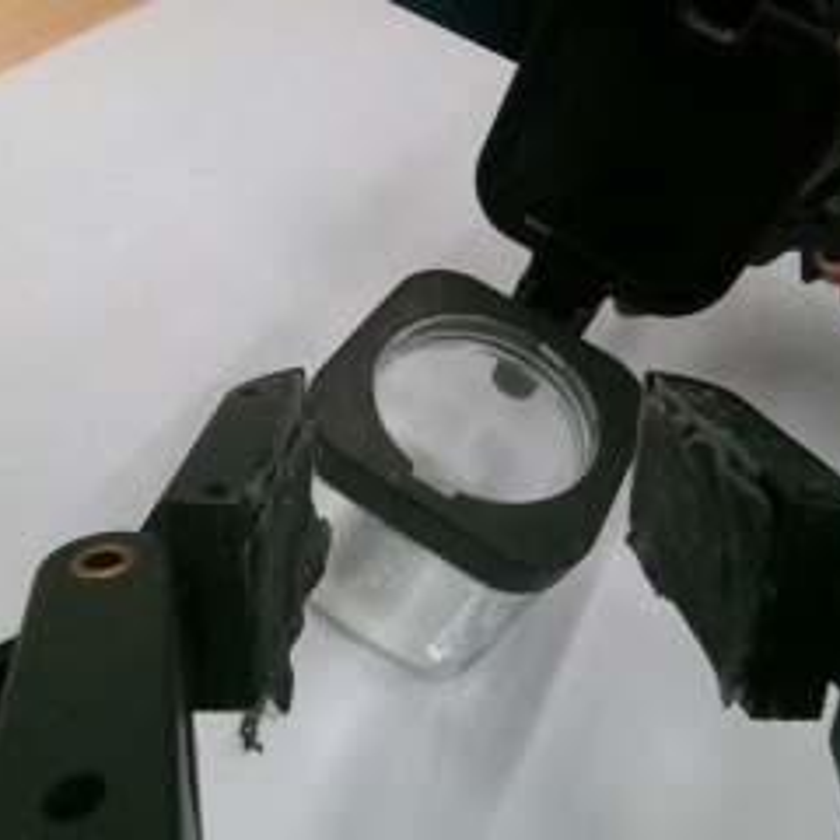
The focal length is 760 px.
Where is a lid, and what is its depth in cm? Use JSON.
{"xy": [663, 131], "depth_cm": 18.3}
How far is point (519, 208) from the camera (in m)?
0.21
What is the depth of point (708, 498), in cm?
8.8
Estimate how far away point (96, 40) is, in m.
0.38
